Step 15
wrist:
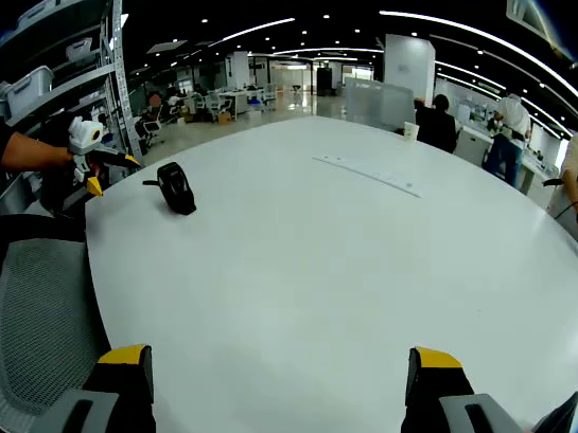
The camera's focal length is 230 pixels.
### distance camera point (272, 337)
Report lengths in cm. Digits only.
20.3

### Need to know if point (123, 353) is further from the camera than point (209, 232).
nope

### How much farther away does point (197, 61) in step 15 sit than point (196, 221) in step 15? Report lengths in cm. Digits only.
460.5

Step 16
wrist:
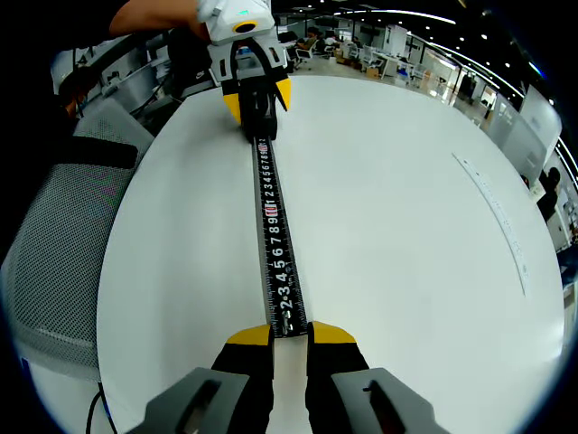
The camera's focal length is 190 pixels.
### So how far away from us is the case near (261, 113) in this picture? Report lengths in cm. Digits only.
21.3

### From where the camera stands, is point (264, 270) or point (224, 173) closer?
point (264, 270)

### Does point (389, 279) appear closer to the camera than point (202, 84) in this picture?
yep

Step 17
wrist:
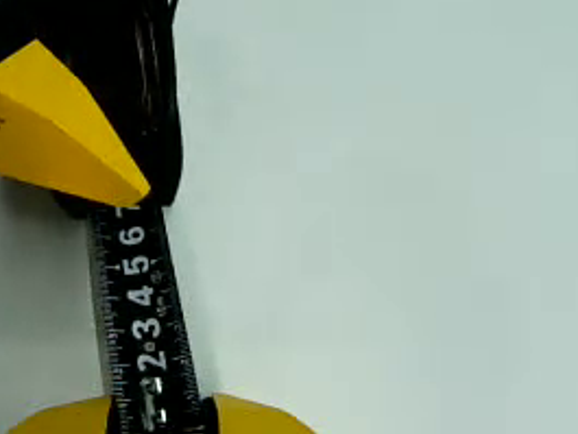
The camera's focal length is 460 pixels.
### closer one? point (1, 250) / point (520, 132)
point (1, 250)

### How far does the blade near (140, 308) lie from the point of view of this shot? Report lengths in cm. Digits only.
11.7

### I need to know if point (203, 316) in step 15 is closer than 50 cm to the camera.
yep

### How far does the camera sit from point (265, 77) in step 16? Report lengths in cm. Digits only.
19.9

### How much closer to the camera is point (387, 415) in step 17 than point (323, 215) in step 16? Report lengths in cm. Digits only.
3.1

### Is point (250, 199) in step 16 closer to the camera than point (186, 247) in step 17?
nope

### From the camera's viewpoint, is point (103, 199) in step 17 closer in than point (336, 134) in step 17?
yep

